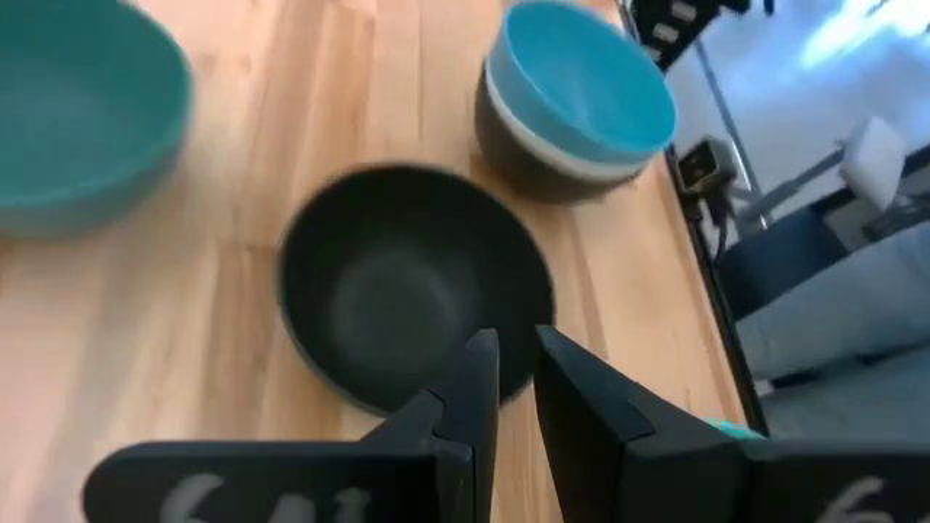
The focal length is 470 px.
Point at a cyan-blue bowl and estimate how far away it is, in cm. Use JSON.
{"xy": [579, 80], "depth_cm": 39.6}
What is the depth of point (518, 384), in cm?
25.0
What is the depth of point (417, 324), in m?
0.307
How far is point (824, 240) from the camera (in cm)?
117.5
